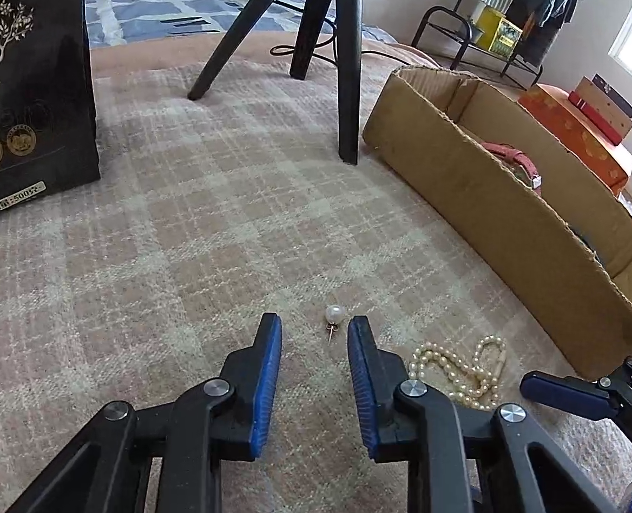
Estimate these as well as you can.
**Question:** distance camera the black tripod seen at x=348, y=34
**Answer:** ~18.1 cm

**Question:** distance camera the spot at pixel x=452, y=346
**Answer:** ~15.6 cm

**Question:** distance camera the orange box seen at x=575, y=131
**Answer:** ~115.3 cm

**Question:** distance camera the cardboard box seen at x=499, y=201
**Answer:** ~16.8 cm

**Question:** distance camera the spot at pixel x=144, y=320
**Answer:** ~12.1 cm

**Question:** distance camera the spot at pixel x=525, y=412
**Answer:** ~6.5 cm

